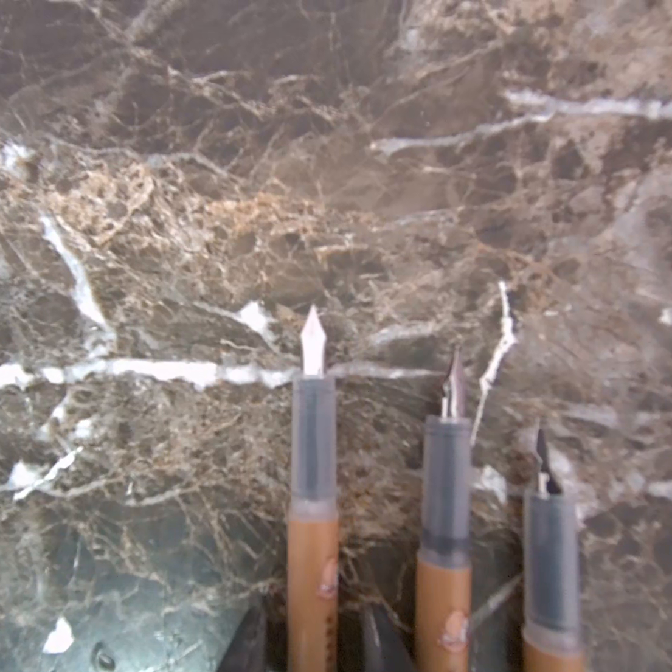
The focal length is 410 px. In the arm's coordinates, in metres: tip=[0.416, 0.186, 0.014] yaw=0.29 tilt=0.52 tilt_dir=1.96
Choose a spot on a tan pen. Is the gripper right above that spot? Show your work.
Tan pen: pixel (312, 557)
Spot straight below the gripper: (331, 602)
Offset right in the picture ≈ -0.004 m
Offset up in the picture ≈ 0.011 m
Picture right, in the arm's axes = (cos(yaw), sin(yaw)) = (cos(0.29), sin(0.29)) = (0.958, 0.286)
Picture up, in the arm's axes = (-sin(yaw), cos(yaw)) = (-0.286, 0.958)
Move = offset right × picture right + offset up × picture up = -0.004 × (0.958, 0.286) + 0.011 × (-0.286, 0.958) = (-0.007, 0.009) m
Goal = tip + move = (0.416, 0.186) + (-0.007, 0.009) = (0.409, 0.195) m
Distance to move = √((-0.007)² + 0.009²) = 0.011 m
Lined up (within 0.02 m)? 0.011 < 0.02, so yes
